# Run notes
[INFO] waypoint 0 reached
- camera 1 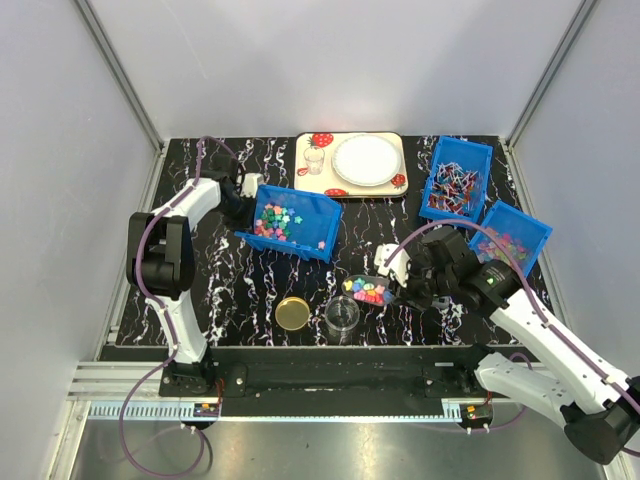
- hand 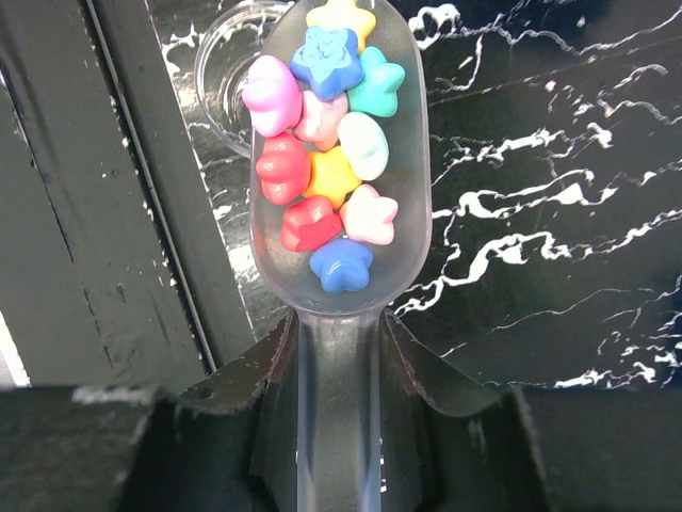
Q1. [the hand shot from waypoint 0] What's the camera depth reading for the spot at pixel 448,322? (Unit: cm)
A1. Approximately 31.4 cm.

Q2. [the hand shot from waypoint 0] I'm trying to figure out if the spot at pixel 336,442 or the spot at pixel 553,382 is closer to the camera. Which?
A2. The spot at pixel 336,442 is in front.

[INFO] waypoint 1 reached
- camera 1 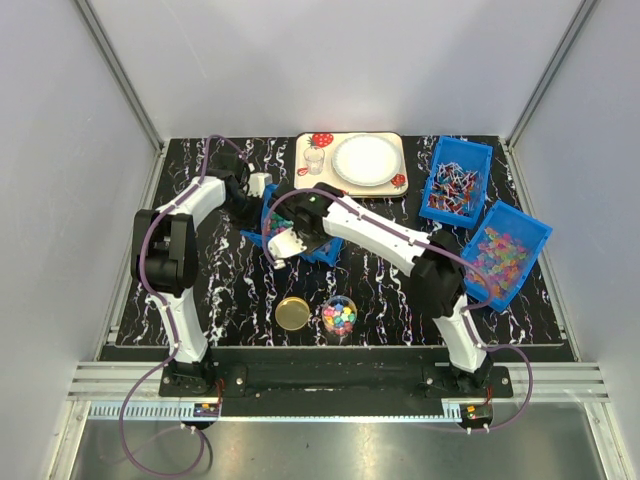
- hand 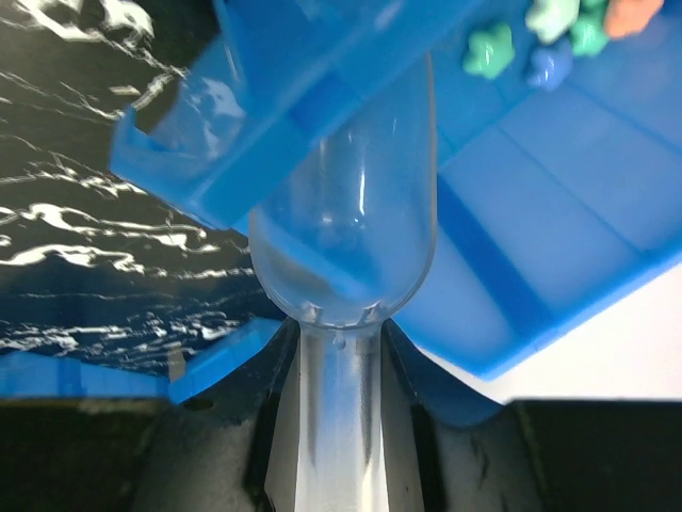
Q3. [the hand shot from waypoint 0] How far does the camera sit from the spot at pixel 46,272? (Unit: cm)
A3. Maybe 28.4 cm.

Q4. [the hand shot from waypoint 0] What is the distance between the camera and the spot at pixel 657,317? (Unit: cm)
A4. Its depth is about 32.5 cm.

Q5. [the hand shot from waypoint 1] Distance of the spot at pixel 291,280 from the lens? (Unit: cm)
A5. About 11.7 cm from the camera.

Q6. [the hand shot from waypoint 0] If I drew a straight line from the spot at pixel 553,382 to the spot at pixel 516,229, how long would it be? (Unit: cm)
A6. They're about 12.5 cm apart.

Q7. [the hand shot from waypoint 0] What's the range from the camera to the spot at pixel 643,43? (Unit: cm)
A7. I'd say 30.0 cm.

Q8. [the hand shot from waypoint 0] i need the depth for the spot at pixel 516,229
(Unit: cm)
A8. I'd estimate 30.9 cm.

